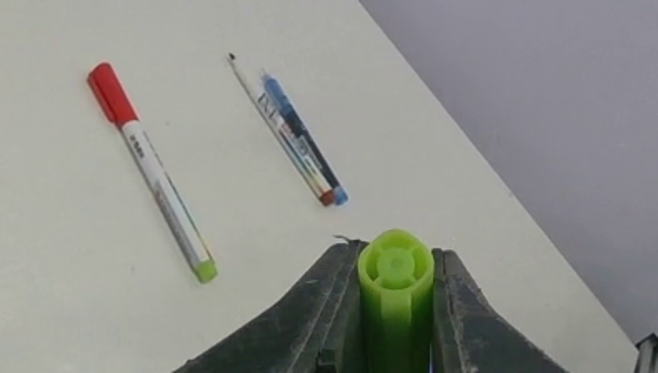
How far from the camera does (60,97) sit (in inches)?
15.77

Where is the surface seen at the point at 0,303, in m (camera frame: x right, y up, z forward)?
(-0.130, -0.047, 0.307)

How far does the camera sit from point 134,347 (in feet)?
1.097

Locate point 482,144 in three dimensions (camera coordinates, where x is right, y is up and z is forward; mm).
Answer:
(170, 47, 784)

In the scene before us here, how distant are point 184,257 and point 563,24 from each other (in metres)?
0.500

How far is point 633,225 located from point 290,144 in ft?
1.328

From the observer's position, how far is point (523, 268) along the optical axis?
0.669 meters

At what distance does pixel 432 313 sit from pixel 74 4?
40.1 cm

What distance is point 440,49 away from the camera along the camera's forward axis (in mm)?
789

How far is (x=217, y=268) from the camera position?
15.68 inches

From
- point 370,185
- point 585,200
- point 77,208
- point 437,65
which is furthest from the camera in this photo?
point 437,65

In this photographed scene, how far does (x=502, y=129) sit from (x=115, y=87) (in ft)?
1.526

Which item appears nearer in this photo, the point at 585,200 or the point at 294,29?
the point at 294,29

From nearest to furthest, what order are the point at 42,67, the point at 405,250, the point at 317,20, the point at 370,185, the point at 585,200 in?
1. the point at 405,250
2. the point at 42,67
3. the point at 370,185
4. the point at 317,20
5. the point at 585,200

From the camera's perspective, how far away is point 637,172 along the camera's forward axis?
2.319 feet

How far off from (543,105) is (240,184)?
0.410 metres

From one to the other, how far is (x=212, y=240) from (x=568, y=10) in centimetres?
48.2

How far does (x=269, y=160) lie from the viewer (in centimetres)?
49.2

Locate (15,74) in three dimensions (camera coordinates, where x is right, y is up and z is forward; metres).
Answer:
(-0.158, 0.058, 0.391)

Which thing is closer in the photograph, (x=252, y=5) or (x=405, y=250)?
(x=405, y=250)

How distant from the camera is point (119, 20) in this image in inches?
18.81

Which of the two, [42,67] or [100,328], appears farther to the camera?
[42,67]

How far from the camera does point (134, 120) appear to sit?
0.414m
